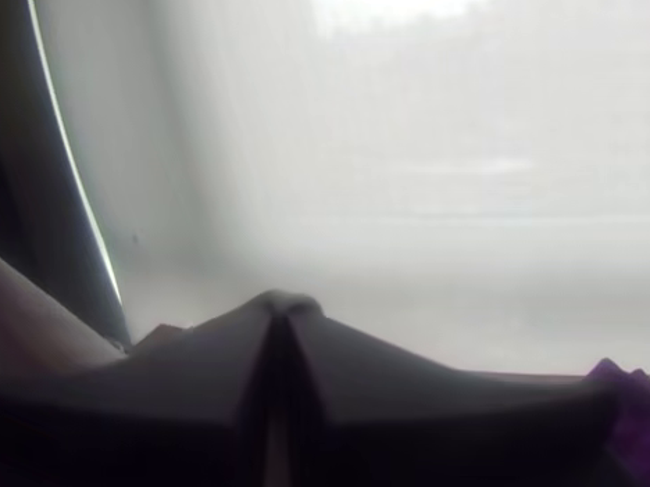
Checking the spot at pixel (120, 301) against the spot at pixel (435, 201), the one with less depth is the spot at pixel (435, 201).
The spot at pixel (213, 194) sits 1092 mm from the camera.
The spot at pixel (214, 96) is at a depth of 980 mm.
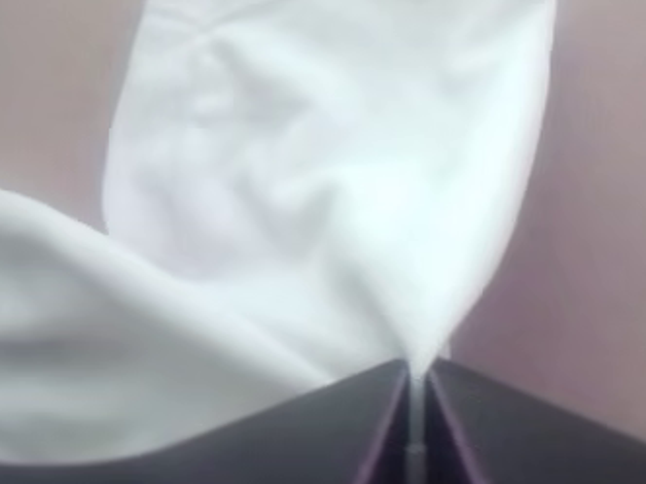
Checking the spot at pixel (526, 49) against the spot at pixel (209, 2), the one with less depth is the spot at pixel (526, 49).
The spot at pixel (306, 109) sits 232 mm from the camera.
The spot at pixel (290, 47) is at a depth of 242 mm.
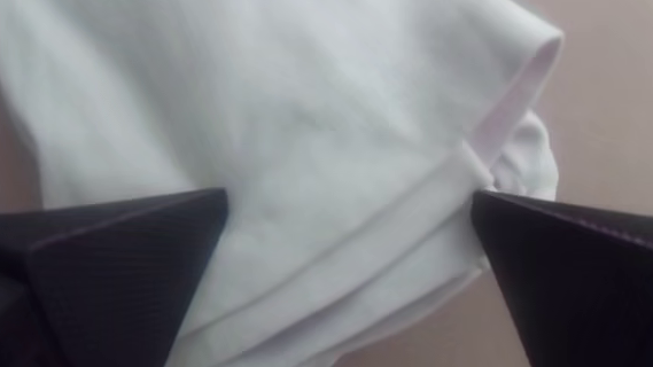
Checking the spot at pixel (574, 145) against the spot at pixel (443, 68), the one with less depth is the spot at pixel (443, 68).
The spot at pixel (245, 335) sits 112 mm from the camera.
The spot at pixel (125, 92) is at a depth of 113 mm.
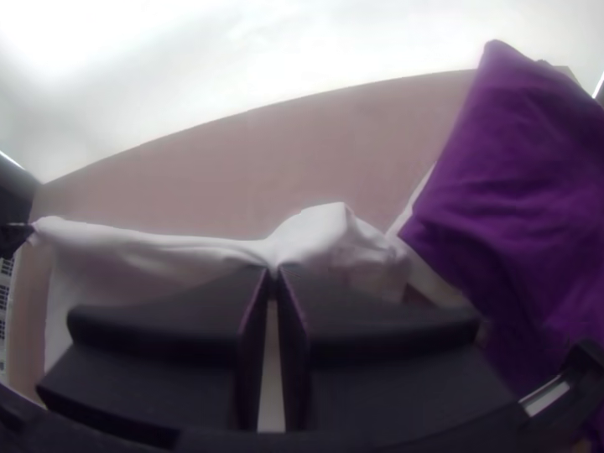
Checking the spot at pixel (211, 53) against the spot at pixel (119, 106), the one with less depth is the spot at pixel (211, 53).
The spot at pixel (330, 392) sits 36 mm from the camera.
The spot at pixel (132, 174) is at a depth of 403 mm.
